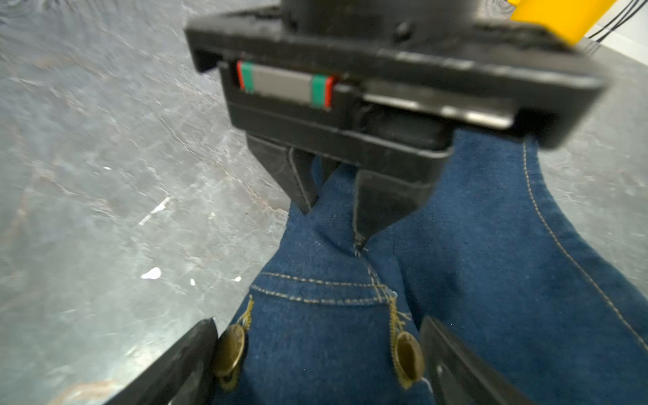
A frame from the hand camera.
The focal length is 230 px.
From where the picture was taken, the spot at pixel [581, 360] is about 124 mm away.
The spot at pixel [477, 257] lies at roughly 158 mm from the camera.
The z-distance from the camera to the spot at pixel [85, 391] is 121 mm.
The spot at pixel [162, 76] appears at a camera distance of 245 mm.
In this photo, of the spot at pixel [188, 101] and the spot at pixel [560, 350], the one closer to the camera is the spot at pixel [560, 350].
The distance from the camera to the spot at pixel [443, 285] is 149 mm.
